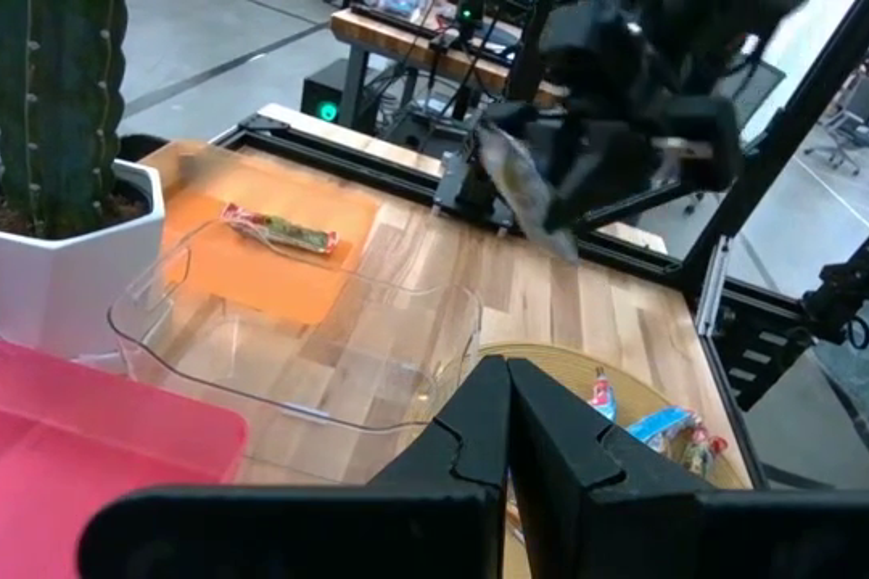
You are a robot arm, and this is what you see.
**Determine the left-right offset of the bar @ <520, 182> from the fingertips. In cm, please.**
It comes to 2.6 cm right.

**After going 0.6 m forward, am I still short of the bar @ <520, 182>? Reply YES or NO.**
NO

